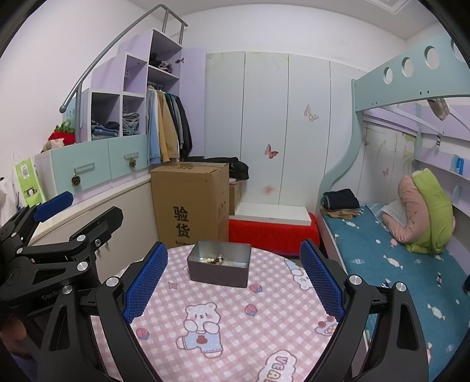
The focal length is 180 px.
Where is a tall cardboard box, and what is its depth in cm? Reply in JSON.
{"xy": [192, 199], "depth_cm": 107.0}
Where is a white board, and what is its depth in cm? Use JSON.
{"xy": [272, 213], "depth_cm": 154.8}
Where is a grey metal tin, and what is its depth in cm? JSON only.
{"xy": [219, 275], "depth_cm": 39.2}
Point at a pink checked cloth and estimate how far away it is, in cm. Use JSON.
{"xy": [235, 329], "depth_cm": 28.5}
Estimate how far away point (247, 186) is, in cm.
175.3
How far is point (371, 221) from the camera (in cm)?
122.6
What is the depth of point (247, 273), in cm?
37.9
